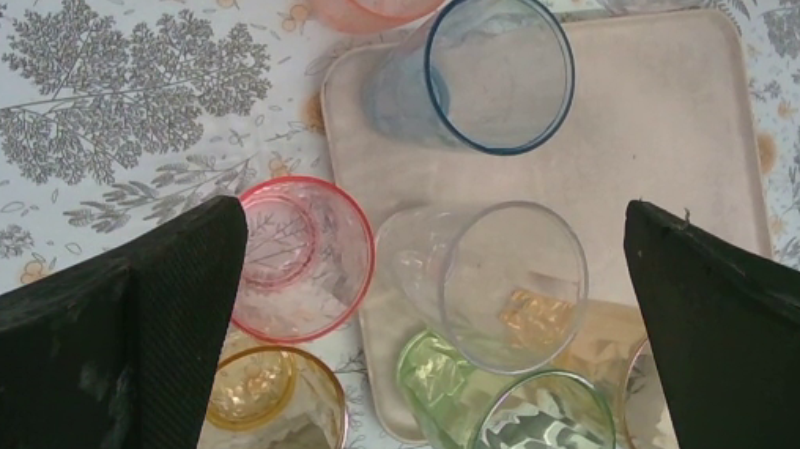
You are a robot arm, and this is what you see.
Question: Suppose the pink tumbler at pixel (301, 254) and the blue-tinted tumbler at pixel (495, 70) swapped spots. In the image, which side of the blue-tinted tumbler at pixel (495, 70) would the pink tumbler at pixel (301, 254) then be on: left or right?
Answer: right

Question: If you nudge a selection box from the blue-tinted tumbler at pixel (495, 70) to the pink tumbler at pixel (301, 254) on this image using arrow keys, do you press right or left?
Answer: left

